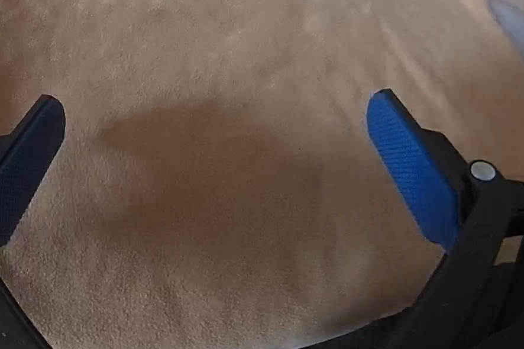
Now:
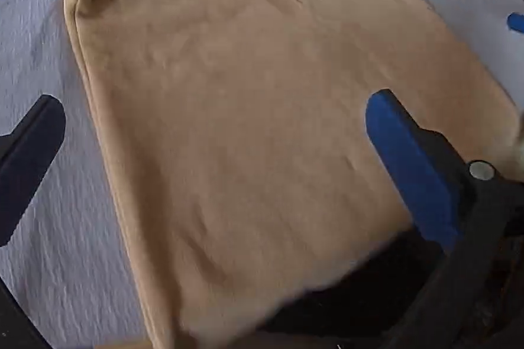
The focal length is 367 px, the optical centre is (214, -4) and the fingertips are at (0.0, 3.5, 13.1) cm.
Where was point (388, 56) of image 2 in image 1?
[428, 65]
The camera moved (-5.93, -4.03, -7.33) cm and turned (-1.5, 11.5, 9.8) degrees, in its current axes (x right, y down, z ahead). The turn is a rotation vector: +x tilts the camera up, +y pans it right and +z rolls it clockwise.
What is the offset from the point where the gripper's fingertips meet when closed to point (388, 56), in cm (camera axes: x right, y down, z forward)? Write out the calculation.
Match in image 1: (428, 65)
Lens distortion: too large to triangulate
Depth ≈ 30.5 cm
Right of the camera ≈ 15.9 cm
Down from the camera ≈ 5.5 cm
From the fingertips = (right, down, depth) − fingertips = (15.9, 5.5, 30.5) − (0.0, 3.5, 13.1) = (15.9, 2.0, 17.4) cm
Would closing now pinch that exact spot? no
